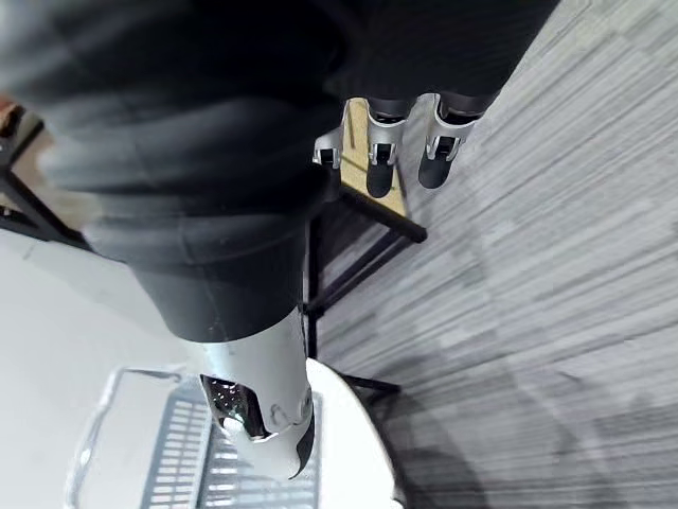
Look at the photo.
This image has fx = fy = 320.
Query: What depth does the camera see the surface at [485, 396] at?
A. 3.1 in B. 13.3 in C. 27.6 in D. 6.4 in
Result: C
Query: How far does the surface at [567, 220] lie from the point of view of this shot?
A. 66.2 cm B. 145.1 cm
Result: A
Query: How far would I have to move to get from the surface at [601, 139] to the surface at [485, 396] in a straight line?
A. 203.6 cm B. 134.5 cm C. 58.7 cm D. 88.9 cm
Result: C
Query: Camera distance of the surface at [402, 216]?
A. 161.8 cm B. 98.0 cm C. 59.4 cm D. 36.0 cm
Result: B
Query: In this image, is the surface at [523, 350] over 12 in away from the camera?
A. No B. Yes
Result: B
